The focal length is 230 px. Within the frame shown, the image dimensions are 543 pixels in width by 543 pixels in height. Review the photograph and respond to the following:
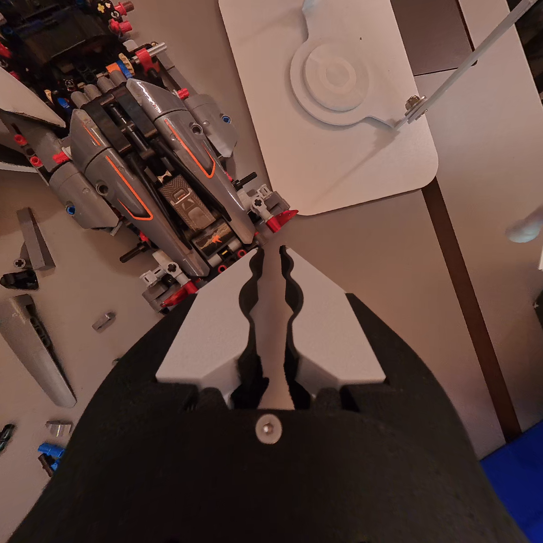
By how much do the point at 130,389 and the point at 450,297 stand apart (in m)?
0.260

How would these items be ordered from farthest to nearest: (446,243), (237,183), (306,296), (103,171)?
(446,243) → (237,183) → (103,171) → (306,296)

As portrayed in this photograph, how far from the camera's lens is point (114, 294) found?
6.88 inches

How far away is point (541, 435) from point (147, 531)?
0.332 metres

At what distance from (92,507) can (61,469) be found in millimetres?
14

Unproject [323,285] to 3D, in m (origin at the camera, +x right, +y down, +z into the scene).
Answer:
(0.023, 0.006, 0.099)

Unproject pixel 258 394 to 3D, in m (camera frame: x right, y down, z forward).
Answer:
(-0.011, 0.100, 0.185)

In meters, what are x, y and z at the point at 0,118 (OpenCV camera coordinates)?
(-0.165, -0.093, 0.138)

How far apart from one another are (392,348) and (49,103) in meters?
0.232

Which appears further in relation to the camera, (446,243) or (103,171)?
(446,243)

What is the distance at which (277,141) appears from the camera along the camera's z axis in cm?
20.0

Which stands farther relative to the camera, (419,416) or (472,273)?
(472,273)

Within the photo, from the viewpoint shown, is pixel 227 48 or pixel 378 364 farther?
pixel 227 48

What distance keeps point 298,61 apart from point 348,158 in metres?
0.095

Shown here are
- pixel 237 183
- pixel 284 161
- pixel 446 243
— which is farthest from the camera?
pixel 446 243

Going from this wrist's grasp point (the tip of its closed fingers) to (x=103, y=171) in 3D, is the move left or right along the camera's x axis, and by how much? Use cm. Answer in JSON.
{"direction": "left", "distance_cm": 9.2}

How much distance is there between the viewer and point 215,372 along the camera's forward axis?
6.5 centimetres

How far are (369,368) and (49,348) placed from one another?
21.5 centimetres

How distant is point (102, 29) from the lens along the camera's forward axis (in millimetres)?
146

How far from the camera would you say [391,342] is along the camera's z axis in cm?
7.5

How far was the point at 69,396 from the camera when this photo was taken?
0.162 metres

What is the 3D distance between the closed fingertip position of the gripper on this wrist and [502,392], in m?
0.263

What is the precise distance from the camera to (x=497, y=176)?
23.5 cm

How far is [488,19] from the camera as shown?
0.248 metres

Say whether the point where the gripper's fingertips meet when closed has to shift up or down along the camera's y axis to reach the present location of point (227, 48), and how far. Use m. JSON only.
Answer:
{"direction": "up", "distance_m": 0.183}

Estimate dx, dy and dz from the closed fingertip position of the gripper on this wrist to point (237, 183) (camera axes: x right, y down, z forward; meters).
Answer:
(-0.026, -0.053, 0.023)

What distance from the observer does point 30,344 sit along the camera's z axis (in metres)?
0.155
